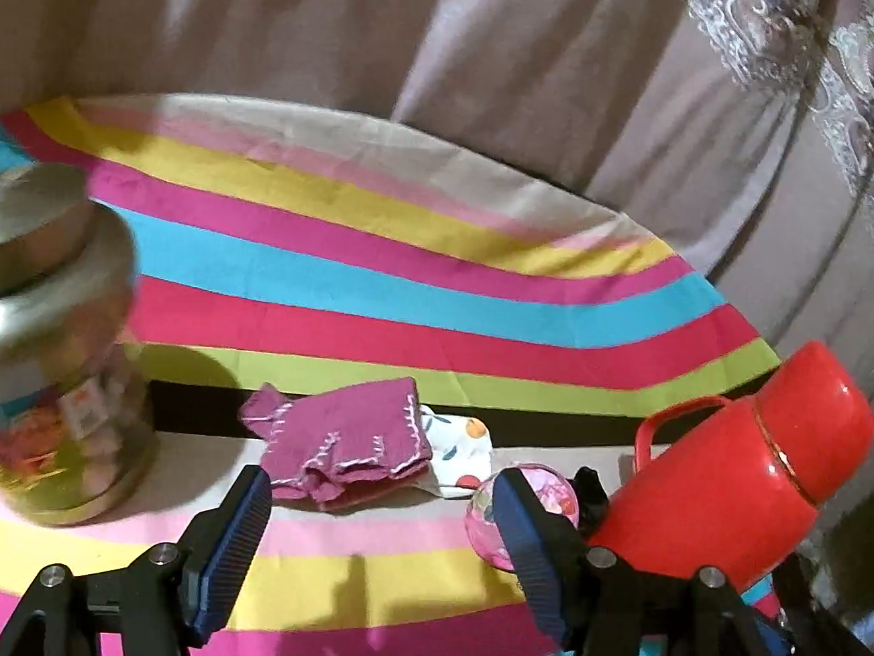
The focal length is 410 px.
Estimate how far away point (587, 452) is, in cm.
34.8
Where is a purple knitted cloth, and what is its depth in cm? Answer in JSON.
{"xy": [347, 443], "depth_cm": 21.6}
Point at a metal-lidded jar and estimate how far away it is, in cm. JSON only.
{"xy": [31, 356], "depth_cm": 11.0}
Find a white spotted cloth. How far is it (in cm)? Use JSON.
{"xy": [461, 443], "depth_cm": 27.3}
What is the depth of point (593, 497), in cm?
25.2
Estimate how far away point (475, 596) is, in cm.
22.1
